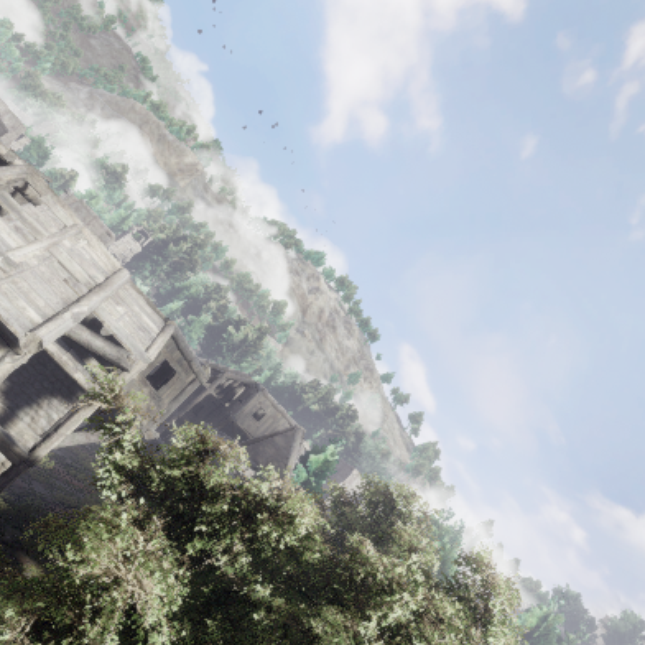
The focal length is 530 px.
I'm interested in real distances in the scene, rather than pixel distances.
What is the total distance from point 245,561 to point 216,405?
1328 inches

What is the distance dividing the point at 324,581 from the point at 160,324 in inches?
441

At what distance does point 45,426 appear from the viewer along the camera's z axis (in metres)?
18.2

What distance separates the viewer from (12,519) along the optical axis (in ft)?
63.0

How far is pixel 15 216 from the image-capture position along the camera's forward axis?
52.2 ft

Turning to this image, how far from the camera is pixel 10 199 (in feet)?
53.1

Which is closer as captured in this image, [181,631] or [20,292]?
[181,631]

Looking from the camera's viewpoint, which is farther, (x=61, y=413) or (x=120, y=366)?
(x=61, y=413)

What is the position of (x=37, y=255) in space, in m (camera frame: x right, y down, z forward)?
(-8.29, -1.93, 15.60)

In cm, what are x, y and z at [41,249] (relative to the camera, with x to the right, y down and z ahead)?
(-829, -216, 1586)

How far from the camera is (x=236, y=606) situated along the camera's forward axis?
972 centimetres

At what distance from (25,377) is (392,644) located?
1506 cm

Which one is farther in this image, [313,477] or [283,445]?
[313,477]

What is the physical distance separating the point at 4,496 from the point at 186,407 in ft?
62.1

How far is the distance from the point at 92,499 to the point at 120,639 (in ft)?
61.1

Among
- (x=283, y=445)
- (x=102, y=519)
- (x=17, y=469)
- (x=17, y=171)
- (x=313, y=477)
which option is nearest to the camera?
(x=102, y=519)

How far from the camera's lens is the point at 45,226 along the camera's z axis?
1676 centimetres

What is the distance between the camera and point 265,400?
39.2m

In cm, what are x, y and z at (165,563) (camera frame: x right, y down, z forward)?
(-248, 381, 845)

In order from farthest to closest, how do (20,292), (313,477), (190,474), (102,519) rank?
(313,477) → (20,292) → (190,474) → (102,519)

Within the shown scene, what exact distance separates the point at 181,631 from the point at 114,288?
11652 mm

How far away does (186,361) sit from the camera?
1992 centimetres

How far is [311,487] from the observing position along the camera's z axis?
142 feet
